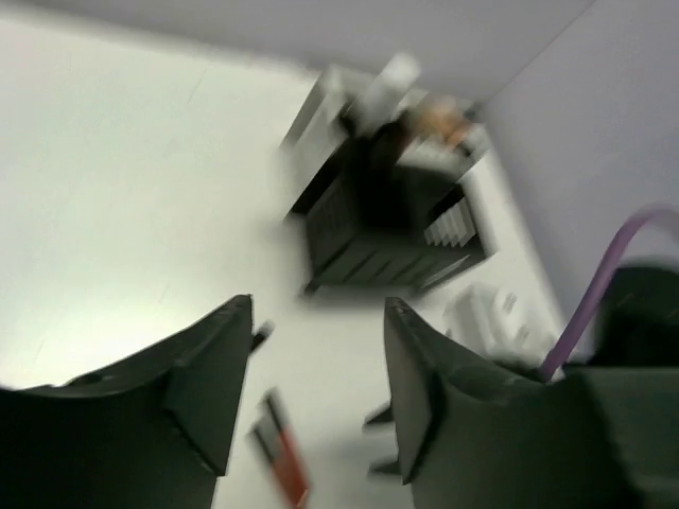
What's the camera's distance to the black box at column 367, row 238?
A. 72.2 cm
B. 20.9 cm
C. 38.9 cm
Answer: C
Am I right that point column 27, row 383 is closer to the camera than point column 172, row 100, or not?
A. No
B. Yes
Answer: B
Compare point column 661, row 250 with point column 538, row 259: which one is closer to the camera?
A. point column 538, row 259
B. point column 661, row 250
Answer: B
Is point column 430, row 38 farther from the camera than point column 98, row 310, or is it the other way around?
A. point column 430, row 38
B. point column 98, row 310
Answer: A
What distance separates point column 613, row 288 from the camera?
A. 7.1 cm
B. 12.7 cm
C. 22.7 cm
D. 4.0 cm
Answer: C
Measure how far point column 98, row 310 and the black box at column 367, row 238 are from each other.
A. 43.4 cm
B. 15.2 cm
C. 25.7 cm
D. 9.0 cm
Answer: C
